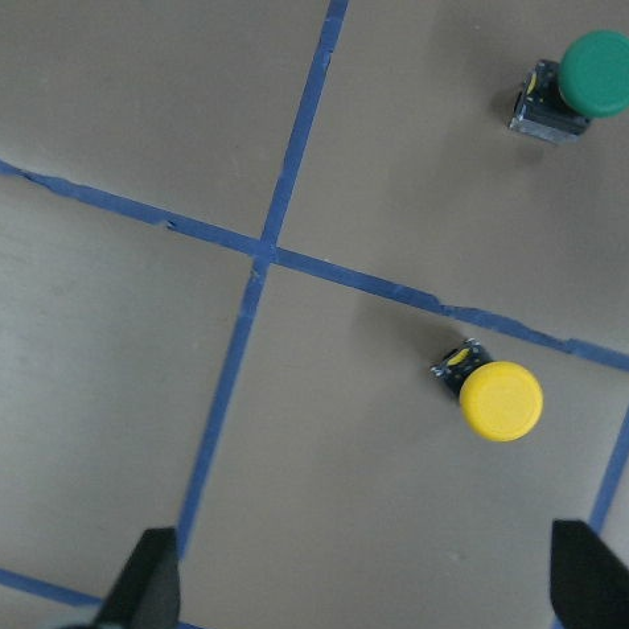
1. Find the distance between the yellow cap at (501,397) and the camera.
29 centimetres
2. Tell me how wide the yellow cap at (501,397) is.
4 centimetres
